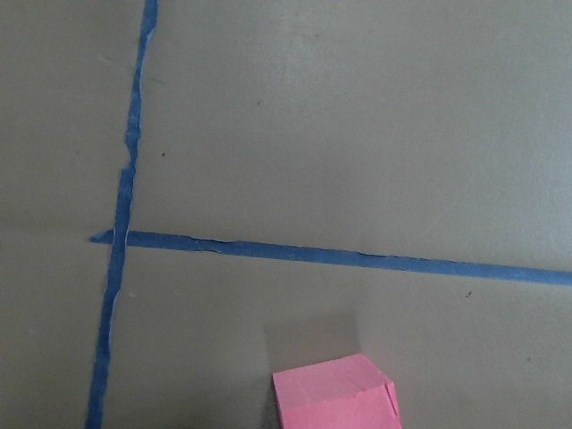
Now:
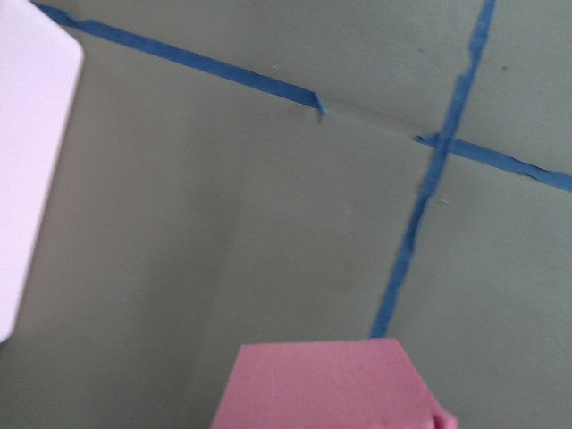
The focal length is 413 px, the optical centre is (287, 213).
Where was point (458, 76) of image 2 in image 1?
[120, 170]
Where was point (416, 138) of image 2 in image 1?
[89, 239]
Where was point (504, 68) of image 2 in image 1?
[163, 155]
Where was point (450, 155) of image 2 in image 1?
[129, 248]
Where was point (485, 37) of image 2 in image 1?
[138, 129]
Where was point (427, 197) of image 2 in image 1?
[114, 295]
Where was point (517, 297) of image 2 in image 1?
[227, 374]
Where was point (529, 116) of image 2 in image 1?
[197, 195]
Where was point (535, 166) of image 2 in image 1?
[214, 241]
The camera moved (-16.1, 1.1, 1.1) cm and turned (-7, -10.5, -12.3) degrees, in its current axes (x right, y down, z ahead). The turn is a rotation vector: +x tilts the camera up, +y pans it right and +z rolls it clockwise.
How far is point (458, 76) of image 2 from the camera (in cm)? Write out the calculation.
In image 1: (120, 170)
Lens distortion: small
Corrected for the turn = (120, 170) rotated by (7, 10.5, 12.3) degrees = (217, 96)
Parallax in x = 217 - 458 = -241 px
Pixels from centre = 217 - 287 = -70 px
Depth = (focal length · move right - pixels from centre · move ahead) / parallax = (413 · (-16.1) - (-70) · 1.1) / (-241) = (-6649.3 - (-77)) / (-241) = -6572.3 / (-241) = 27.3 cm
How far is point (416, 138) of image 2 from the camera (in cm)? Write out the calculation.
In image 1: (89, 239)
Lens distortion: small
Corrected for the turn = (89, 239) rotated by (7, 10.5, 12.3) degrees = (179, 156)
Parallax in x = 179 - 416 = -237 px
Pixels from centre = 179 - 287 = -108 px
Depth = (focal length · move right - pixels from centre · move ahead) / parallax = (413 · (-16.1) - (-108) · 1.1) / (-237) = (-6649.3 - (-118.8)) / (-237) = -6530.5 / (-237) = 27.6 cm
